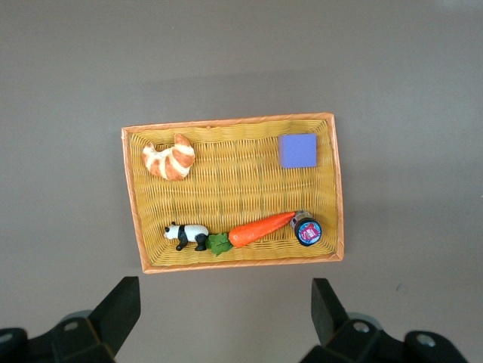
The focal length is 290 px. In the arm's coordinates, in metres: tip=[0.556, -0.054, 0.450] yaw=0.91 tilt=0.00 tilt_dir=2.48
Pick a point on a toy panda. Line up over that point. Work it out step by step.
Toy panda: pixel (186, 234)
Going straight down, the gripper lands at: (239, 196)
Gap right in the picture ≈ -0.107 m
Gap up in the picture ≈ -0.072 m
Picture right, in the arm's axes = (cos(yaw), sin(yaw)) = (cos(0.91), sin(0.91)) = (0.614, 0.790)
Picture up, in the arm's axes = (-sin(yaw), cos(yaw)) = (-0.790, 0.614)
Move = gap right · picture right + gap up · picture up = -0.107 · (0.614, 0.790) + (-0.072) · (-0.790, 0.614) = (-0.009, -0.129) m
Goal = tip + move = (0.556, -0.054) + (-0.009, -0.129) = (0.547, -0.183) m
Distance to move = √((-0.009)² + (-0.129)²) = 0.129 m
Lined up before the move (within 0.02 m)? 0.129 ≥ 0.02, so no
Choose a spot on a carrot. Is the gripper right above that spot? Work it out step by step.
Carrot: pixel (250, 232)
Going straight down, the gripper lands at: (239, 196)
Gap right in the picture ≈ 0.023 m
Gap up in the picture ≈ -0.070 m
Picture right, in the arm's axes = (cos(yaw), sin(yaw)) = (cos(0.91), sin(0.91)) = (0.614, 0.790)
Picture up, in the arm's axes = (-sin(yaw), cos(yaw)) = (-0.790, 0.614)
Move = gap right · picture right + gap up · picture up = 0.023 · (0.614, 0.790) + (-0.070) · (-0.790, 0.614) = (0.069, -0.025) m
Goal = tip + move = (0.556, -0.054) + (0.069, -0.025) = (0.625, -0.079) m
Distance to move = √(0.069² + (-0.025)²) = 0.073 m
Lined up (within 0.02 m)? 0.073 ≥ 0.02, so no
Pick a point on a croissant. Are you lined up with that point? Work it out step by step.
Croissant: pixel (171, 162)
Going straight down, the gripper lands at: (239, 196)
Gap right in the picture ≈ -0.127 m
Gap up in the picture ≈ 0.072 m
Picture right, in the arm's axes = (cos(yaw), sin(yaw)) = (cos(0.91), sin(0.91)) = (0.614, 0.790)
Picture up, in the arm's axes = (-sin(yaw), cos(yaw)) = (-0.790, 0.614)
Move = gap right · picture right + gap up · picture up = -0.127 · (0.614, 0.790) + 0.072 · (-0.790, 0.614) = (-0.135, -0.056) m
Goal = tip + move = (0.556, -0.054) + (-0.135, -0.056) = (0.421, -0.110) m
Distance to move = √((-0.135)² + (-0.056)²) = 0.146 m
Lined up (within 0.02 m)? 0.146 ≥ 0.02, so no
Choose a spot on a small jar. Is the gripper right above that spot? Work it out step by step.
Small jar: pixel (307, 230)
Going straight down, the gripper lands at: (239, 196)
Gap right in the picture ≈ 0.125 m
Gap up in the picture ≈ -0.053 m
Picture right, in the arm's axes = (cos(yaw), sin(yaw)) = (cos(0.91), sin(0.91)) = (0.614, 0.790)
Picture up, in the arm's axes = (-sin(yaw), cos(yaw)) = (-0.790, 0.614)
Move = gap right · picture right + gap up · picture up = 0.125 · (0.614, 0.790) + (-0.053) · (-0.790, 0.614) = (0.119, 0.066) m
Goal = tip + move = (0.556, -0.054) + (0.119, 0.066) = (0.675, 0.012) m
Distance to move = √(0.119² + 0.066²) = 0.136 m
Lined up (within 0.02 m)? 0.136 ≥ 0.02, so no
